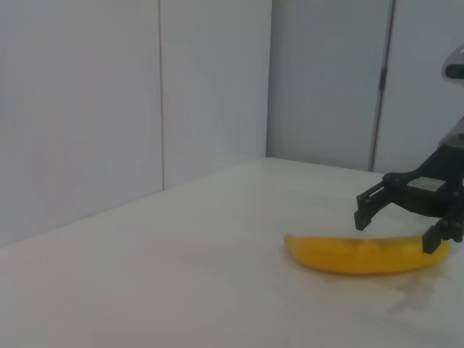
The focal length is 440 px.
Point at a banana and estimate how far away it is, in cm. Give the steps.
Position in the image: (337, 255)
Endpoints: (291, 254), (446, 256)
Size in the image = sqrt((446 - 291)**2 + (256 - 254)**2) = 155 px
True size ~ 17.8 cm
Depth = focal length * true size / size in the image = 440 * 17.8 / 155 = 50.5 cm
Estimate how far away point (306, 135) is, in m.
1.028
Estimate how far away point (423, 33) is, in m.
0.864
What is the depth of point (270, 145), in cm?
108.2
